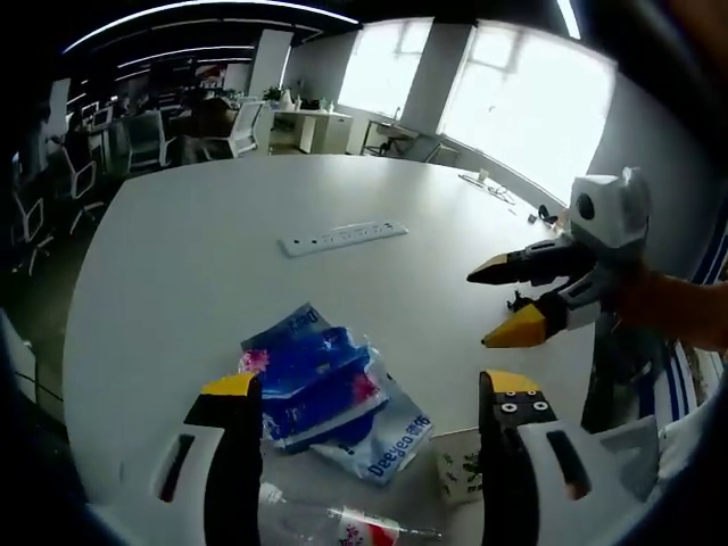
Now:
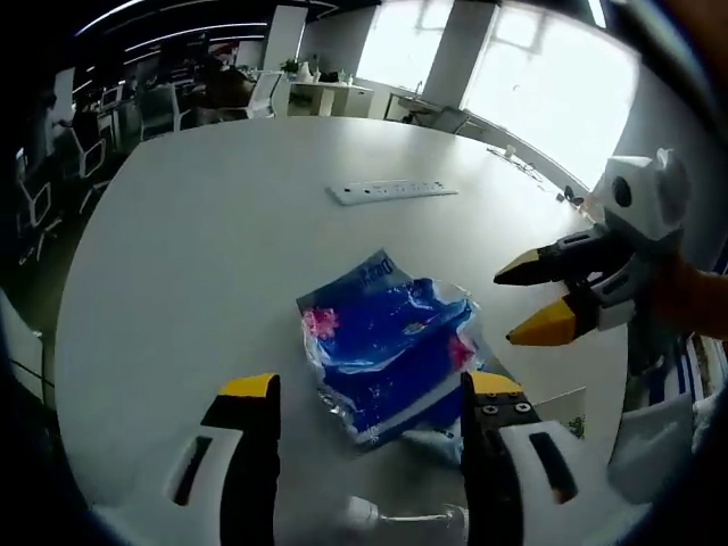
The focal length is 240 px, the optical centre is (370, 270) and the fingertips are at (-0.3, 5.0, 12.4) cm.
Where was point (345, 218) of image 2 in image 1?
[291, 269]
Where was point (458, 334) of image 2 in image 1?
[366, 373]
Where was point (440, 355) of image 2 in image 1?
[344, 390]
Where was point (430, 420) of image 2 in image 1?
[339, 437]
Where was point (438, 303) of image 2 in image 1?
[349, 347]
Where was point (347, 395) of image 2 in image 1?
[268, 414]
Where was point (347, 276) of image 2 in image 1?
[278, 326]
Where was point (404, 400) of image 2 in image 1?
[312, 421]
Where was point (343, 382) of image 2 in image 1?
[264, 405]
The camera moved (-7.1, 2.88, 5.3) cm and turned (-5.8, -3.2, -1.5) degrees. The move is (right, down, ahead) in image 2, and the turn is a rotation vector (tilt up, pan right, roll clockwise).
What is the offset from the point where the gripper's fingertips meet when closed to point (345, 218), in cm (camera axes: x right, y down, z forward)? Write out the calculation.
In image 1: (291, 269)
Lens distortion: too large to triangulate
Depth by eye ≈ 31.4 cm
Right of the camera ≈ -3.4 cm
Down from the camera ≈ -6.9 cm
From the fingertips = (right, down, depth) − fingertips = (-3.4, -6.9, 31.4) − (-0.3, 5.0, 12.4) = (-3.1, -11.9, 19.0) cm
Would the fingertips close on that exact spot? no
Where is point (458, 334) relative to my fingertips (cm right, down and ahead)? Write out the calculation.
In image 1: (366, 373)
Lens distortion: too large to triangulate
Depth by eye ≈ 18.9 cm
Right of the camera ≈ 7.5 cm
Down from the camera ≈ 5.5 cm
From the fingertips = (right, down, depth) − fingertips = (7.5, 5.5, 18.9) − (-0.3, 5.0, 12.4) = (7.8, 0.5, 6.5) cm
Would the fingertips close on that exact spot? no
